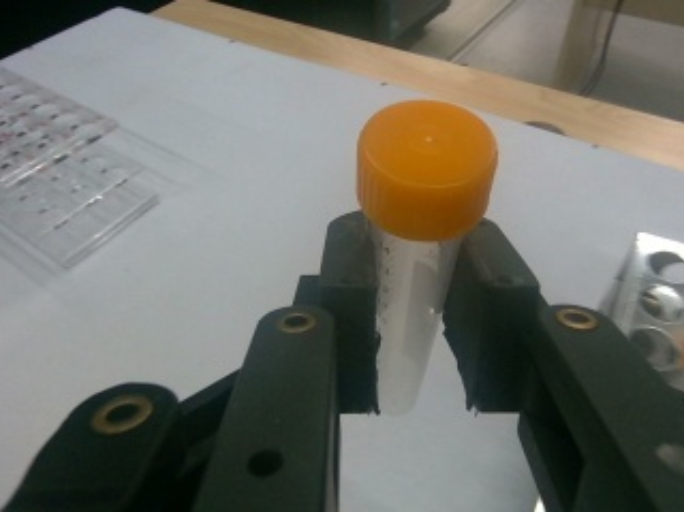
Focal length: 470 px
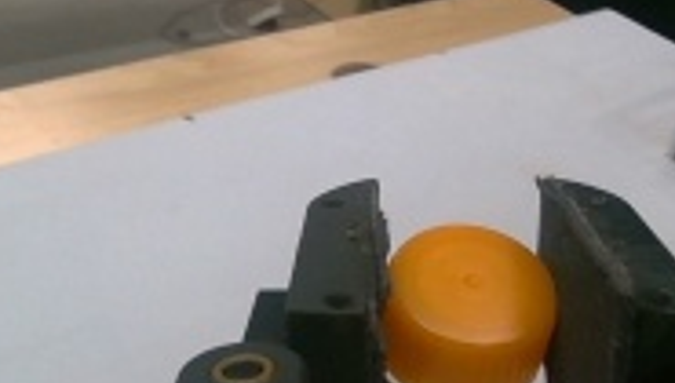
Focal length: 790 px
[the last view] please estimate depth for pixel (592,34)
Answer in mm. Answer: 628 millimetres.
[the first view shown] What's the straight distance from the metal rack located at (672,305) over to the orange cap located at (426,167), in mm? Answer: 178 millimetres.
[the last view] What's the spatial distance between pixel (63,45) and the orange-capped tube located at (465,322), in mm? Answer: 1976 millimetres.
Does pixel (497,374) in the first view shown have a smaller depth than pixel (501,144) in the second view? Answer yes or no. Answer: Yes.
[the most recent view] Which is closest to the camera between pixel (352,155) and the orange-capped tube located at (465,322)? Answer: The orange-capped tube located at (465,322).
